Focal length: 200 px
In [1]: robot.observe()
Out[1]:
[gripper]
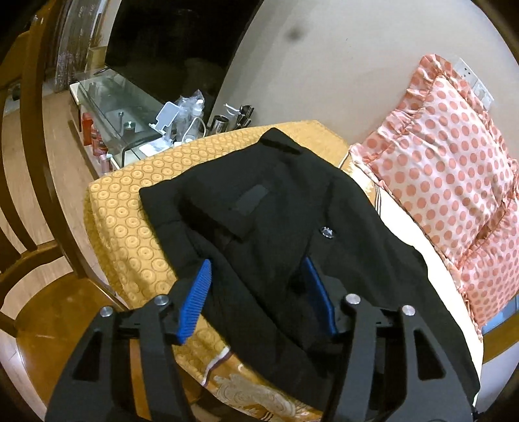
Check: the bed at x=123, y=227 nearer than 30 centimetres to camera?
yes
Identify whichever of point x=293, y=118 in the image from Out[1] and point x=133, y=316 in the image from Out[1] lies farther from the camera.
point x=293, y=118 in the image from Out[1]
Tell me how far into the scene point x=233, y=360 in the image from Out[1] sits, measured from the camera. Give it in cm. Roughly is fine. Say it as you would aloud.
ten centimetres
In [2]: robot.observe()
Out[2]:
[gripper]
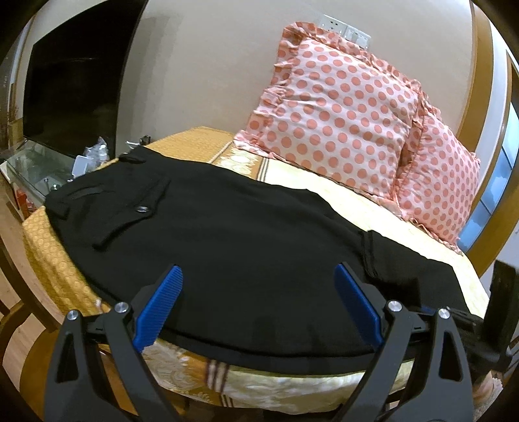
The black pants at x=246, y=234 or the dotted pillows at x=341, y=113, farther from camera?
the dotted pillows
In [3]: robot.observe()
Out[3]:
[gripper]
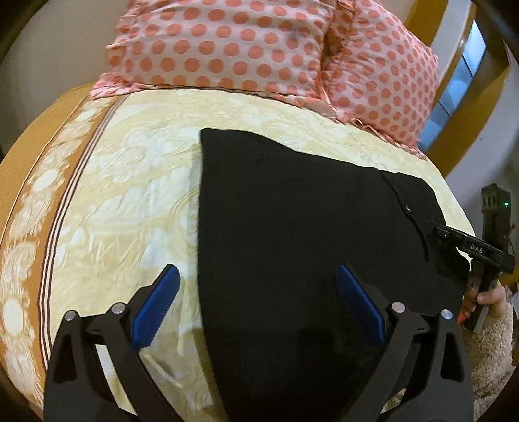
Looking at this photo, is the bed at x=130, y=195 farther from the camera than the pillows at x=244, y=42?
no
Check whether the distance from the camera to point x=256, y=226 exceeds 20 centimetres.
no
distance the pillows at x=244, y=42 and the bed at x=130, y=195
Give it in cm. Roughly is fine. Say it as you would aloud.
thirty-two centimetres
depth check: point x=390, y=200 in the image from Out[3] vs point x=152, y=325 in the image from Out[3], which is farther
point x=390, y=200 in the image from Out[3]
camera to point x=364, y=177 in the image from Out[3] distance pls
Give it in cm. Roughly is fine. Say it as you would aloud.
twenty-one centimetres
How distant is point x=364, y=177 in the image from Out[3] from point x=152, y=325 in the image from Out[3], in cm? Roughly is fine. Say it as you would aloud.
twenty-four centimetres
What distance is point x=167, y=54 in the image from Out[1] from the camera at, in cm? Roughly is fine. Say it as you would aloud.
fifty-two centimetres
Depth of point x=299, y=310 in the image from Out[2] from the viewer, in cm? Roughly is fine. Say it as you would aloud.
fifteen centimetres
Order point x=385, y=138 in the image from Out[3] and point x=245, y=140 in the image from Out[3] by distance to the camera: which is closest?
point x=245, y=140 in the image from Out[3]
